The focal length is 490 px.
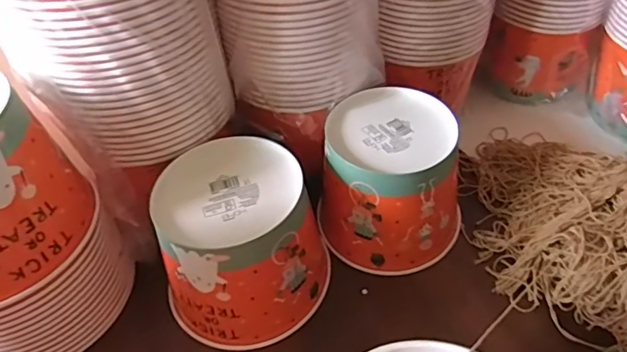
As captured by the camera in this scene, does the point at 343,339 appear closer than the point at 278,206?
No

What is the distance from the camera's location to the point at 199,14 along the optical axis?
1.348 ft

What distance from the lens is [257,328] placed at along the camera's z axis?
0.473 meters

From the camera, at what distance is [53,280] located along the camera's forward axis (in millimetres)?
461

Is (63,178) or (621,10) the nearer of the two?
(63,178)

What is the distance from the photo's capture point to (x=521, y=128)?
0.681 m

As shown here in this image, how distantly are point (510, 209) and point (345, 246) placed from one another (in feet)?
0.642

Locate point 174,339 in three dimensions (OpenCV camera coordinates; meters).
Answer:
(-0.125, 0.149, 0.489)

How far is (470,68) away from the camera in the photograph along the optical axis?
0.585 metres

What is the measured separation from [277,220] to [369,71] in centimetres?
18.4

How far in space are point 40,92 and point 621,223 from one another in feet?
1.703

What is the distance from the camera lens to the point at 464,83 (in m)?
0.602

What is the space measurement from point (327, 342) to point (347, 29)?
0.297m

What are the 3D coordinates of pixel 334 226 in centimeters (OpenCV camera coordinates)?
(2.5, 5.3, 53.5)

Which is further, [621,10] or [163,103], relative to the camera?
[621,10]

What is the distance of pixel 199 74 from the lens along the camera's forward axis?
44.4cm

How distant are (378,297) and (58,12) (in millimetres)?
374

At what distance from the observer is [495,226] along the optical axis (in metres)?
0.547

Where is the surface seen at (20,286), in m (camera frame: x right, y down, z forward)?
(-0.226, 0.084, 0.419)

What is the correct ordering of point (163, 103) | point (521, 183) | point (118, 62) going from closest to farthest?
1. point (118, 62)
2. point (163, 103)
3. point (521, 183)

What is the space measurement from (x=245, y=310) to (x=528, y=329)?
263 millimetres

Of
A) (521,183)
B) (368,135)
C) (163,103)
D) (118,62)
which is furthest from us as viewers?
(521,183)

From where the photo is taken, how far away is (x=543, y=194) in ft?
1.750
